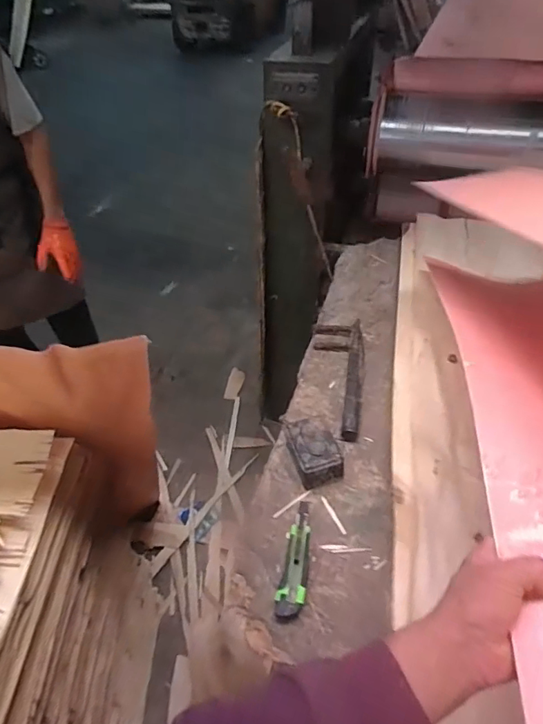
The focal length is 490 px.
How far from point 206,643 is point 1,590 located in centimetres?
90.2

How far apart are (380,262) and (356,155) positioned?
54.3cm

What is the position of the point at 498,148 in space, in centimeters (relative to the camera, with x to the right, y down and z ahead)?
(59.2, -55.6, 127.5)

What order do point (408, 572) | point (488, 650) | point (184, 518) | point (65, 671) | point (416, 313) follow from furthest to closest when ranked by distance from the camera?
point (184, 518) > point (416, 313) > point (65, 671) > point (408, 572) > point (488, 650)

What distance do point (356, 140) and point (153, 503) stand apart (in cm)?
143.4

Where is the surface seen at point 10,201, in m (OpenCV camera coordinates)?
(-0.761, -0.468, 1.422)

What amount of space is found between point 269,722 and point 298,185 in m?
1.11

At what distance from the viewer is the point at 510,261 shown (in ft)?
3.85

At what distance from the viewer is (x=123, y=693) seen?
1.09 metres

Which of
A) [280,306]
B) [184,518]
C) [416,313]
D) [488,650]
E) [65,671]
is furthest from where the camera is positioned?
[184,518]

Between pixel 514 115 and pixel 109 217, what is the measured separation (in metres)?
1.84

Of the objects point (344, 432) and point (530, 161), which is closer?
point (344, 432)

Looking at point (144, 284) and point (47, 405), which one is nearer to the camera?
point (47, 405)

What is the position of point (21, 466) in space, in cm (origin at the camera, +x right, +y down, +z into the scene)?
(-40.0, 16.7, 77.9)

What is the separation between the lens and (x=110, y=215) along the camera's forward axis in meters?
2.43

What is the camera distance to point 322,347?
109.4 cm

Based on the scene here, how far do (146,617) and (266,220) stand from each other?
1099 mm

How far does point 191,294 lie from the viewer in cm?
292.8

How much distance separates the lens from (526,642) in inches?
14.02

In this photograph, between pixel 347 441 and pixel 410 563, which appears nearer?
pixel 410 563

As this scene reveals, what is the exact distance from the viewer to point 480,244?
1.27 meters

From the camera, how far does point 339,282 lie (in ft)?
4.19

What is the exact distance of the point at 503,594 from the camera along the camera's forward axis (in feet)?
1.21
